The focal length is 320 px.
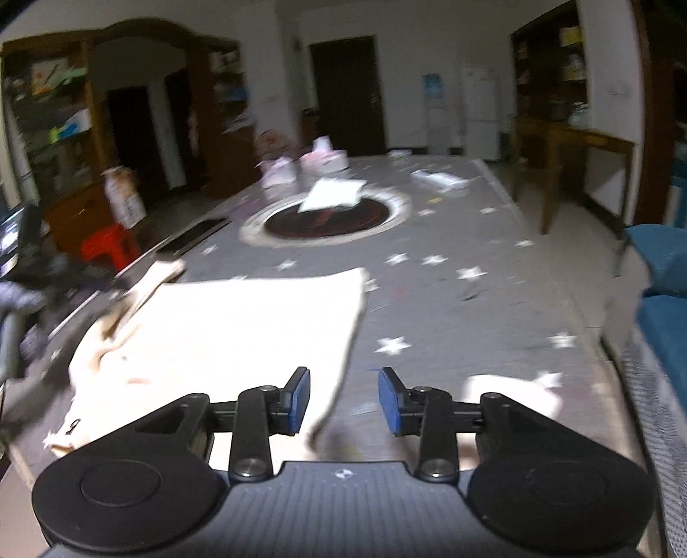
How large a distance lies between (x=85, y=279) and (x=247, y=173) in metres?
4.038

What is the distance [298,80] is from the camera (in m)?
3.731

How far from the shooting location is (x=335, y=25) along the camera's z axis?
3465 mm

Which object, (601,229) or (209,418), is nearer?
(209,418)

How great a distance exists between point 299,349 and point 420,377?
102mm

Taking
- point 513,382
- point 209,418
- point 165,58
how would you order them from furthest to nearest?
1. point 165,58
2. point 513,382
3. point 209,418

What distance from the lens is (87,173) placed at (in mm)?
1662

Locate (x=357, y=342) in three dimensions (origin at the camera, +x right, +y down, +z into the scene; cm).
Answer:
(1.2, 3.8, 27.0)

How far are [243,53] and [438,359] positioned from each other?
4672 millimetres

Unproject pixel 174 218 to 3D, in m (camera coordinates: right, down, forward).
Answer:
(-1.965, -0.918, 3.271)

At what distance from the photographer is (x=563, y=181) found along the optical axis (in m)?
2.579

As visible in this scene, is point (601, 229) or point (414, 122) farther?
point (414, 122)

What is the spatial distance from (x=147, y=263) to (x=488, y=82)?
4529mm

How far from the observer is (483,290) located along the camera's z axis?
0.311 meters

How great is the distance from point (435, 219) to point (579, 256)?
1.781 m

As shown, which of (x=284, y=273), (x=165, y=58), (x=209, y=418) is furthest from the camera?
(x=165, y=58)

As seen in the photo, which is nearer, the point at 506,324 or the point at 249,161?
the point at 506,324

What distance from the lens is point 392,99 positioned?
400.6 centimetres

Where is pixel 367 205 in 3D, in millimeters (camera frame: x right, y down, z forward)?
(45, -174, 587)

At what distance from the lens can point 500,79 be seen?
11.056 feet

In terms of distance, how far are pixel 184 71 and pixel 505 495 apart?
17.072ft

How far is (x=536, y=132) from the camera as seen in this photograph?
5.603 feet

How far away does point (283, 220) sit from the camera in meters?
0.578
